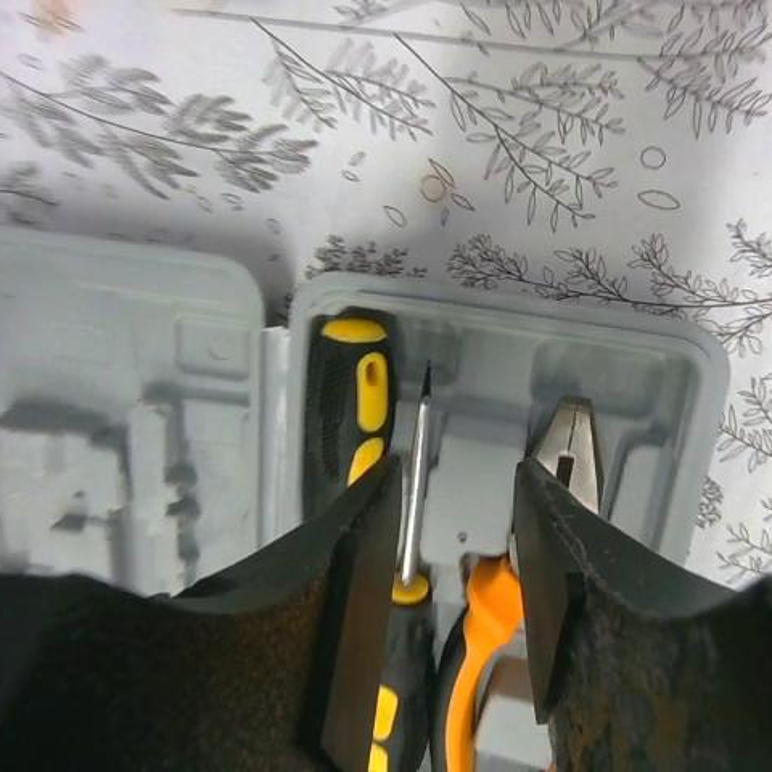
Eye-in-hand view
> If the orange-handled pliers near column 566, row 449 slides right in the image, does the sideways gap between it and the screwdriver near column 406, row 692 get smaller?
no
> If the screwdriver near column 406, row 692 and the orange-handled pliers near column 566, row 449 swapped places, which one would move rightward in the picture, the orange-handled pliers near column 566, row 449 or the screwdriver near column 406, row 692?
the screwdriver
